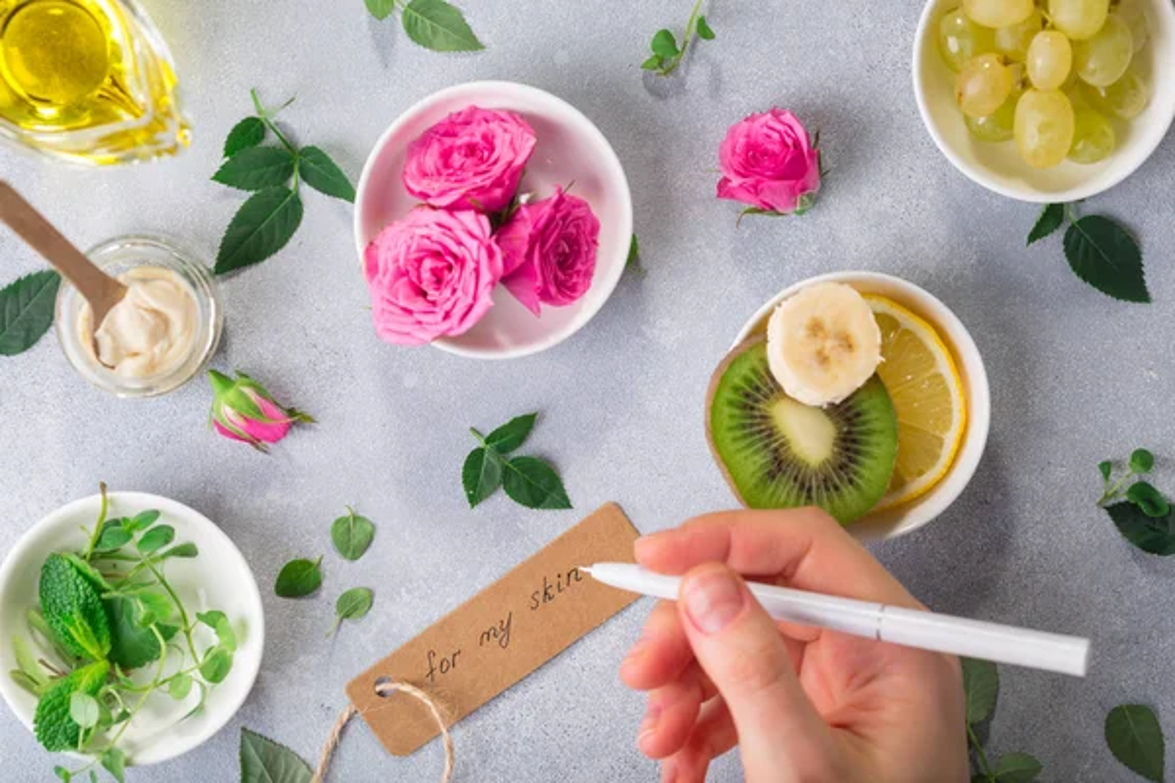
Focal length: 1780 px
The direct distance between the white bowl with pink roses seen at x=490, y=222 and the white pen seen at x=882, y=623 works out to 17.9 cm.
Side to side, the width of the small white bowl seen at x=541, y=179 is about 8.4 cm.
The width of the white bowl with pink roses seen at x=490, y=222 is 8.2 cm.
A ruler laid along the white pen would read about 12.6 cm.
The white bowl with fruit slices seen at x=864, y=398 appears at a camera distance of 52.8 cm.
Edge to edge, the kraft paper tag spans 3.0 cm.
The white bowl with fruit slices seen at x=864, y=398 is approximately 8.4 cm in width.
